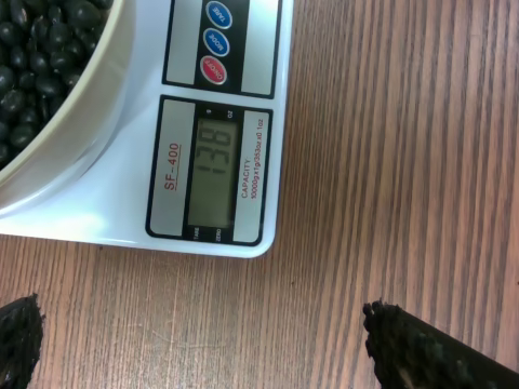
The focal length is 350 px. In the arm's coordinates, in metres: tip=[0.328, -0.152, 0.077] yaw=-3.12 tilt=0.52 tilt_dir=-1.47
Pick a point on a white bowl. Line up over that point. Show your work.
White bowl: pixel (78, 130)
Spot straight below the gripper: (218, 271)
Offset right in the image ≈ -0.038 m
Offset up in the image ≈ 0.053 m
Image right, in the arm's axes = (cos(yaw), sin(yaw)) = (cos(-3.12), sin(-3.12)) = (-1.000, -0.022)
Image up, in the arm's axes = (-sin(yaw), cos(yaw)) = (0.022, -1.000)
Move = offset right × image right + offset up × image up = -0.038 × (-1.000, -0.022) + 0.053 × (0.022, -1.000) = (0.039, -0.052) m
Target = tip + move = (0.328, -0.152) + (0.039, -0.052) = (0.367, -0.204) m
Length of the move = √(0.039² + (-0.052)²) = 0.065 m
Lined up already (within 0.02 m)? 0.065 ≥ 0.02, so no
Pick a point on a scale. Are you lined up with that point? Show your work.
Scale: pixel (176, 189)
Spot straight below the gripper: (218, 271)
Offset right in the image ≈ -0.019 m
Offset up in the image ≈ 0.041 m
Image right, in the arm's axes = (cos(yaw), sin(yaw)) = (cos(-3.12), sin(-3.12)) = (-1.000, -0.022)
Image up, in the arm's axes = (-sin(yaw), cos(yaw)) = (0.022, -1.000)
Move = offset right × image right + offset up × image up = -0.019 × (-1.000, -0.022) + 0.041 × (0.022, -1.000) = (0.020, -0.041) m
Target = tip + move = (0.328, -0.152) + (0.020, -0.041) = (0.348, -0.193) m
Length of the move = √(0.020² + (-0.041)²) = 0.046 m
Lined up (within 0.02 m)? 0.046 ≥ 0.02, so no
